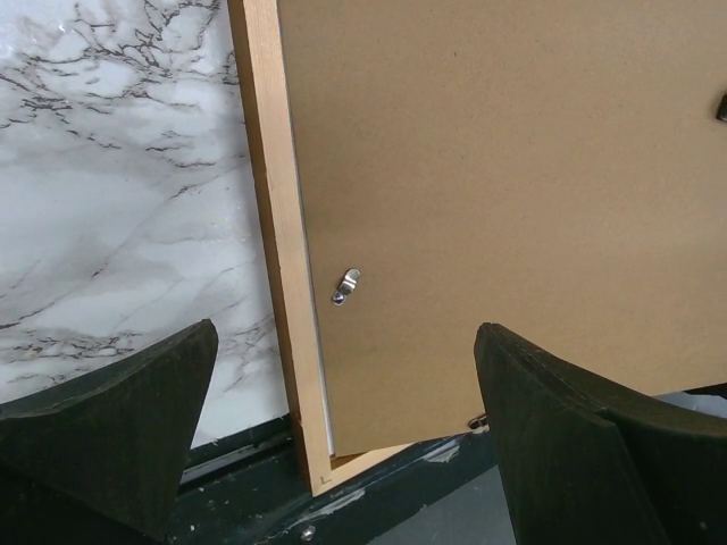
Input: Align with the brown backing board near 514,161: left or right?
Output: right
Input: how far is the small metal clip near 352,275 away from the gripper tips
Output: 101 millimetres
